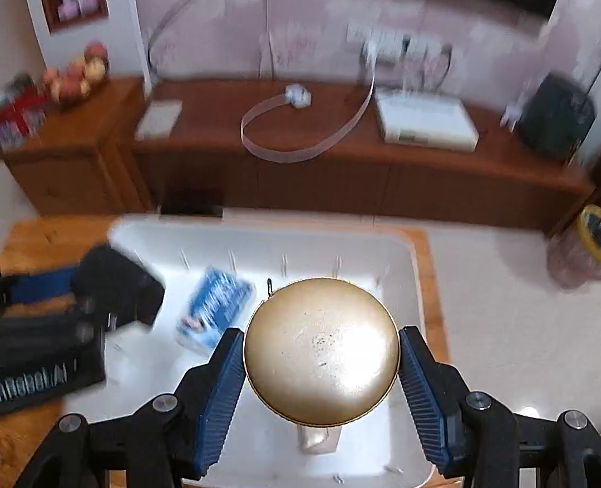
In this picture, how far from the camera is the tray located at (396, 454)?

275 mm

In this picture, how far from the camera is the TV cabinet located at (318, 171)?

1025 mm

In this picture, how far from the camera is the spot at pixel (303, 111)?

1025 mm

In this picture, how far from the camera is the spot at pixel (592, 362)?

919 mm

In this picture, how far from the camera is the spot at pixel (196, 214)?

1224 mm

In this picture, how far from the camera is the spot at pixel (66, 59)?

904 mm

